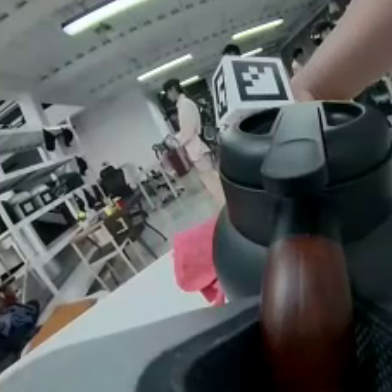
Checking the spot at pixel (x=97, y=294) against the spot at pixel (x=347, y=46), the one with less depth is the spot at pixel (x=347, y=46).
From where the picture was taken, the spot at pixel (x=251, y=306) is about 8.8 centimeters away.
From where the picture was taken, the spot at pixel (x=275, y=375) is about 7.8 centimeters away.
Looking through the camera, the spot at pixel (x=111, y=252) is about 256.8 centimeters away.
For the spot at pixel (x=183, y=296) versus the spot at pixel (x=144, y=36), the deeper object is the spot at pixel (x=144, y=36).
